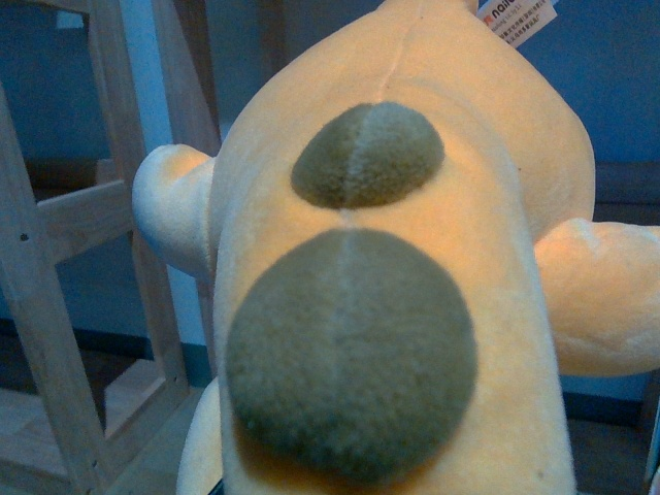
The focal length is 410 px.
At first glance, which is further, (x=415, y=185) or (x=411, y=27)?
(x=411, y=27)

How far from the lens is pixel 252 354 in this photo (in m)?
0.07

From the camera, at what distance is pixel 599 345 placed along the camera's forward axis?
98 mm

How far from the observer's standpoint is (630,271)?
3.75 inches

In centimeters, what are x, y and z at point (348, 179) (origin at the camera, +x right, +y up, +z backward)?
(0.3, 1.1, -6.4)

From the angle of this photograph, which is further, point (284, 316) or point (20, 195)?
point (20, 195)

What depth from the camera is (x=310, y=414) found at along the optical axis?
58 millimetres

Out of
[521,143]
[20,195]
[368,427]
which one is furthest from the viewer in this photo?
[20,195]

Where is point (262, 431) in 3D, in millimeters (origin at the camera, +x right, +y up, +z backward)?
(-10, -27, -61)

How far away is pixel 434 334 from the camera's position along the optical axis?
63 mm

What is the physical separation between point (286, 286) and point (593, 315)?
76 millimetres

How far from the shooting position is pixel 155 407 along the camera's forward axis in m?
0.77

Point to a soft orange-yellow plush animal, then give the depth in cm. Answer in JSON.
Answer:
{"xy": [392, 299], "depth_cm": 6.4}

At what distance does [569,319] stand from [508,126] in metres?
0.05

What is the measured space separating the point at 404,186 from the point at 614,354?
7.3cm

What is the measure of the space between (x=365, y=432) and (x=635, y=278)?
0.08 metres

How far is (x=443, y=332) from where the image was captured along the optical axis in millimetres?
63

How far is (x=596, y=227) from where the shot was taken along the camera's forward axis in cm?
10.6
